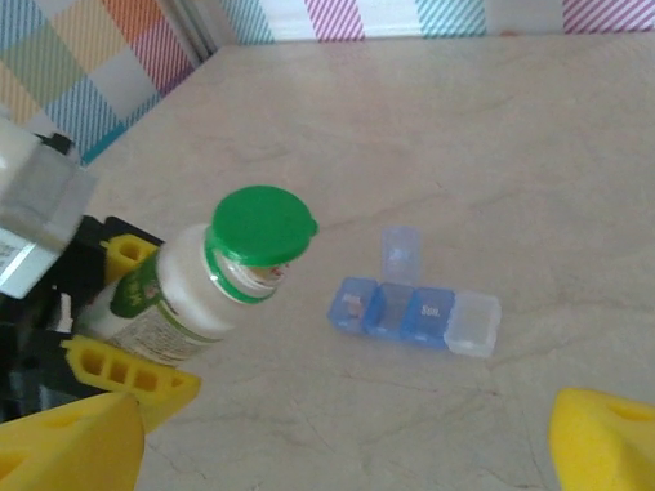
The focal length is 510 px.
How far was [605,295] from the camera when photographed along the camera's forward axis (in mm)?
327

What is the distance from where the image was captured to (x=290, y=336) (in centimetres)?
39.1

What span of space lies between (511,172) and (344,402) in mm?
240

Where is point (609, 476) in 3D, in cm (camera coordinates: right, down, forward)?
(4.2, 3.4, 7.5)

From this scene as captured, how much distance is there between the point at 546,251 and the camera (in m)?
0.364

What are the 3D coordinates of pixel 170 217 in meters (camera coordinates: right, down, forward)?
(-0.171, -0.031, 0.556)

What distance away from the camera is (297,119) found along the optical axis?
609 millimetres

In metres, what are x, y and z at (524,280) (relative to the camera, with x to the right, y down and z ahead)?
(0.138, 0.024, 0.354)

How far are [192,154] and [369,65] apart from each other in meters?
0.252

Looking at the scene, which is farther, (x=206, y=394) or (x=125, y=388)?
(x=206, y=394)

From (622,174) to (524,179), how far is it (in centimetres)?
7.2

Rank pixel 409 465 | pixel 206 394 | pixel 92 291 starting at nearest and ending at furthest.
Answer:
pixel 92 291 < pixel 409 465 < pixel 206 394

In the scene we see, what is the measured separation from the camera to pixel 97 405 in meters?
0.085

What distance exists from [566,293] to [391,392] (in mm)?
135

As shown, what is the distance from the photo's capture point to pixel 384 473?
0.983 ft

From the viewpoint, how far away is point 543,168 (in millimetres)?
420

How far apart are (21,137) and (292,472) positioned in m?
0.243

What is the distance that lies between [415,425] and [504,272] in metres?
0.128

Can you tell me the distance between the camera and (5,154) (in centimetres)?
17.9

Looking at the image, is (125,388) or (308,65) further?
(308,65)

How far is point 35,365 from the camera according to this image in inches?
7.80

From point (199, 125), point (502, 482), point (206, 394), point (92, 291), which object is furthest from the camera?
point (199, 125)

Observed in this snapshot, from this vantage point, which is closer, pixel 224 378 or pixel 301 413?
pixel 301 413
